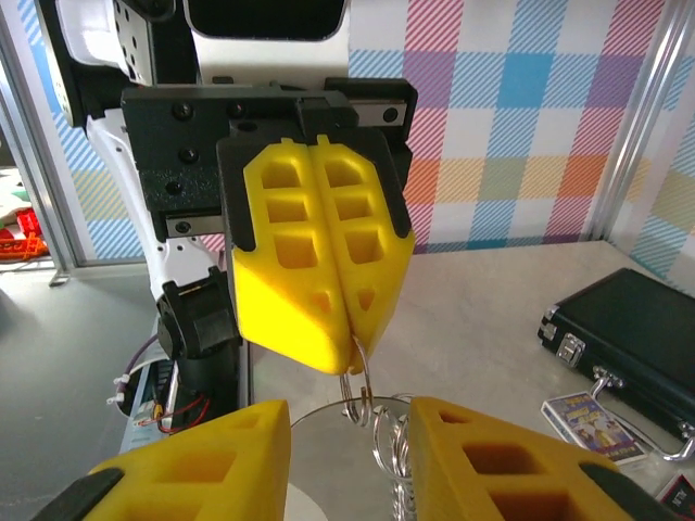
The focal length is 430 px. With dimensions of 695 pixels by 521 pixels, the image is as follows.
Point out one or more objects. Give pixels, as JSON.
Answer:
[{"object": "grey oval plate", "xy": [326, 461]}, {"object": "chain links", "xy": [396, 467]}, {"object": "ring", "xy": [359, 380]}]

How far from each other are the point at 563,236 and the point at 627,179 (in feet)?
0.522

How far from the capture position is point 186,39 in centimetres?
22.5

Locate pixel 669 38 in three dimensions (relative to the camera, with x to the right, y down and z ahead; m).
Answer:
(0.549, -0.376, 0.712)

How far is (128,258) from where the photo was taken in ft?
2.431

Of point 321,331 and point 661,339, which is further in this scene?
point 661,339

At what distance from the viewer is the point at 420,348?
57.4cm

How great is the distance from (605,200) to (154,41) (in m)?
0.908

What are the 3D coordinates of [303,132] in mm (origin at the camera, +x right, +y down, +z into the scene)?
(-12, -40, 131)

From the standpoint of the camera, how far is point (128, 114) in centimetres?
12.4

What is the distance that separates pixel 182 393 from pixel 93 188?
0.393 meters

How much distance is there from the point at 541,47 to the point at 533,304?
1.380ft

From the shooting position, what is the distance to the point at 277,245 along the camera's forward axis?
11.0 cm

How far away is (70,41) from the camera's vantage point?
370 millimetres

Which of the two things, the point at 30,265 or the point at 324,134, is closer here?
the point at 324,134

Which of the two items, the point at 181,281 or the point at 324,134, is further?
the point at 181,281

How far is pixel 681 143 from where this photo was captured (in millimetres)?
733

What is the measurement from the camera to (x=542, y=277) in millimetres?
733
